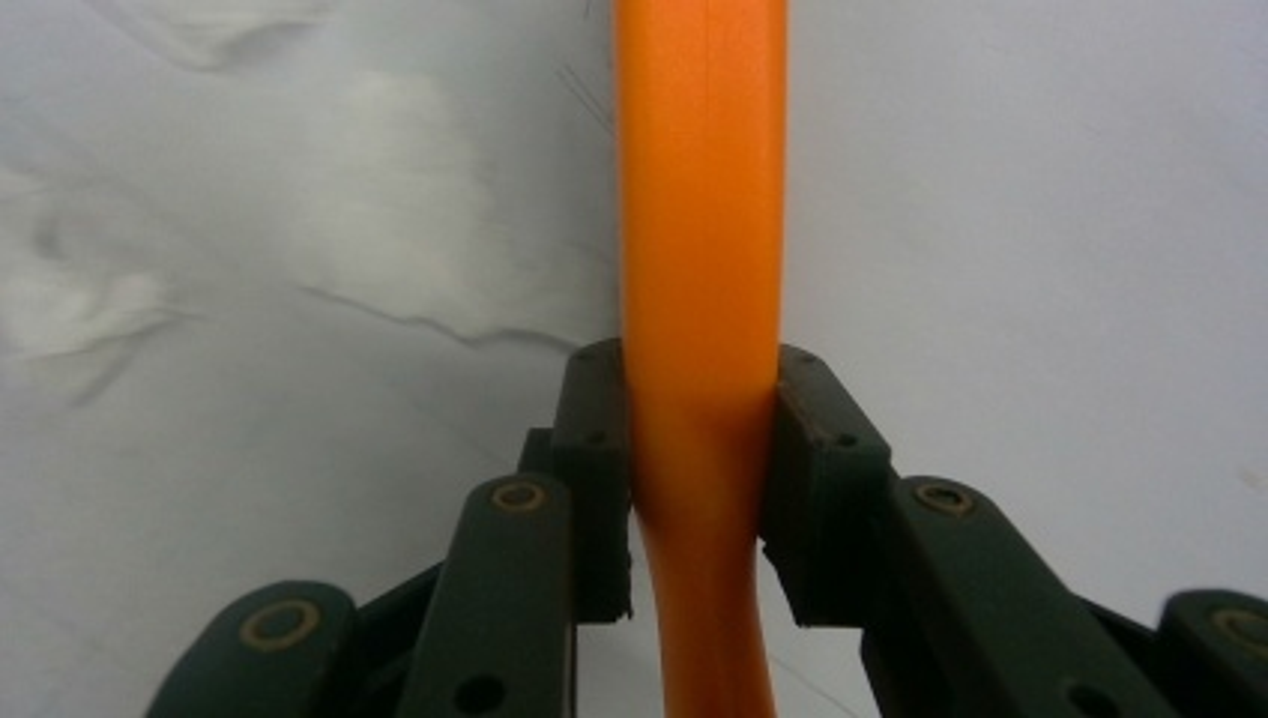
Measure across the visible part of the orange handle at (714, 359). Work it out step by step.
Actual size ≈ 2.1 cm
Edges: (623, 359), (776, 359)
Size in pixels = 776 − 623 = 153 px
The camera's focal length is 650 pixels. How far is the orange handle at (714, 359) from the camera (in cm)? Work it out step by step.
Depth = focal length × actual size ÷ size in pixels = 650 × 2.1 ÷ 153 = 8.9 cm
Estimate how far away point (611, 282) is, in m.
0.155
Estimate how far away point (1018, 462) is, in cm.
16.9
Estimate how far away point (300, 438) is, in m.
0.154
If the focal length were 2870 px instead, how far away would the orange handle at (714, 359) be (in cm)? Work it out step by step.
Depth = focal length × actual size ÷ size in pixels = 2870 × 2.1 ÷ 153 = 39.4 cm
